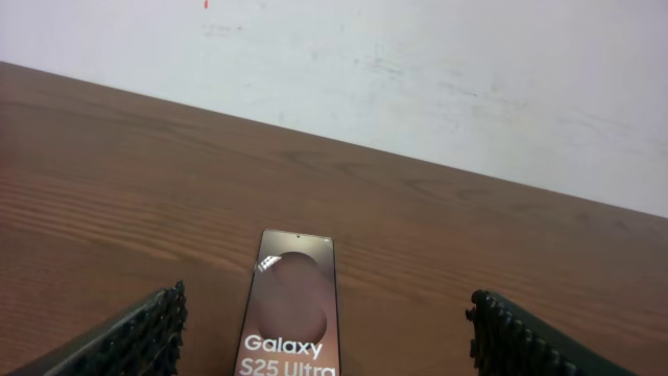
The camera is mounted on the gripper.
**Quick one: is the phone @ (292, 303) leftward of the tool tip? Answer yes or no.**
Yes

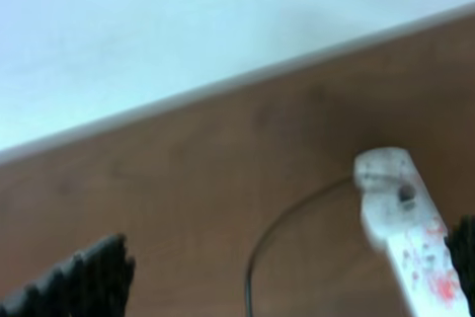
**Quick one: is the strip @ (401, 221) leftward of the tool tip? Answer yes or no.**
No

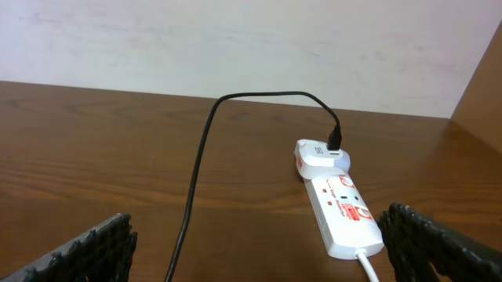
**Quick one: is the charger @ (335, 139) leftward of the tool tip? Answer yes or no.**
No

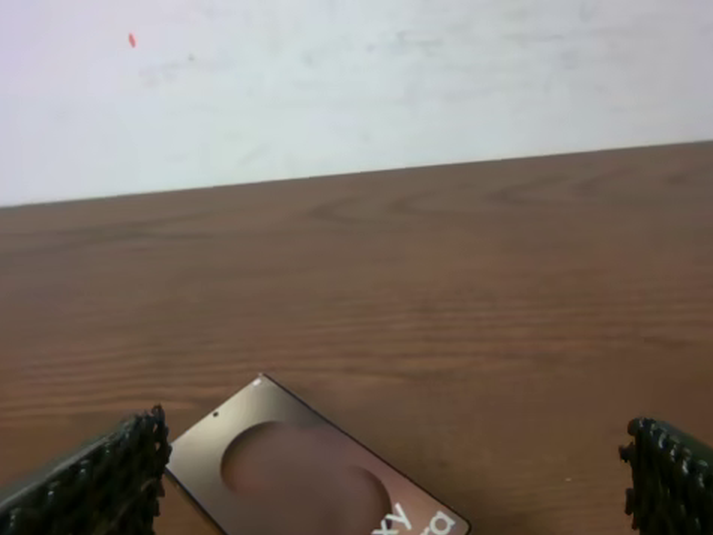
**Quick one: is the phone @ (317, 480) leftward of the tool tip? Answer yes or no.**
Yes

